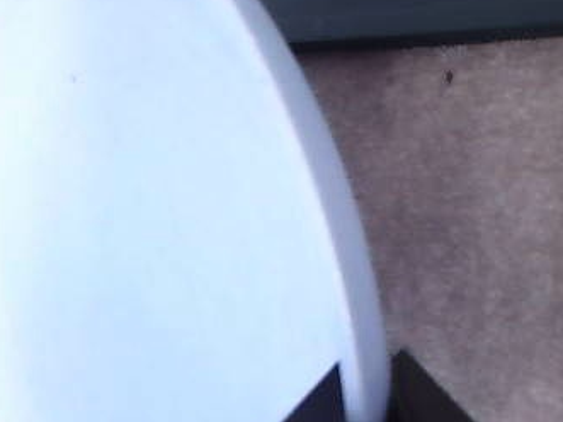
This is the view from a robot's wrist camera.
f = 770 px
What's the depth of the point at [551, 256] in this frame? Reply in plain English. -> The range from the camera to the point at [551, 256] is 0.228 m.
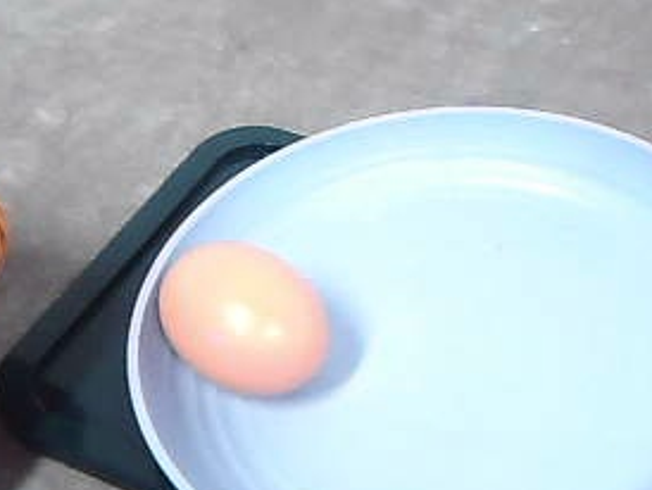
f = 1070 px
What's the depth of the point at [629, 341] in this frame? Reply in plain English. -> The range from the camera to the point at [629, 341] is 0.334 m.
